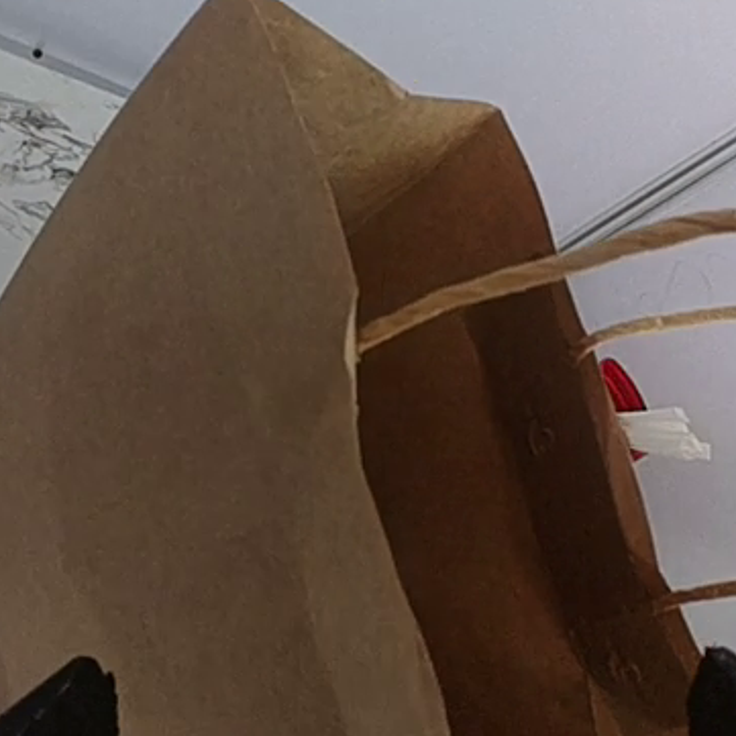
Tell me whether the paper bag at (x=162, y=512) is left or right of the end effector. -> Left.
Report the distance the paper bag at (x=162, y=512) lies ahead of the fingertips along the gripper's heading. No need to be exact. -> Roughly 5 cm.
